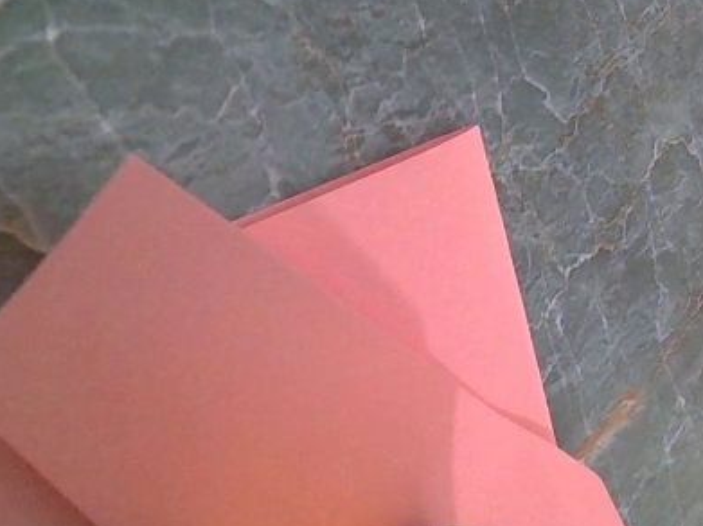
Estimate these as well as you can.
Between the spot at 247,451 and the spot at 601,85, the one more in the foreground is the spot at 247,451.
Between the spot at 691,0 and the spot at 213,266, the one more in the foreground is the spot at 213,266.
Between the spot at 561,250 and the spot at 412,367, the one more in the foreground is the spot at 412,367.
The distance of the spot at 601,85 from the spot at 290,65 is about 0.064 m.
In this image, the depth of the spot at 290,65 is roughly 0.083 m.
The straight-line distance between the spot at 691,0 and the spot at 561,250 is 0.067 m.
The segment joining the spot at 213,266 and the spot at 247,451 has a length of 0.019 m.
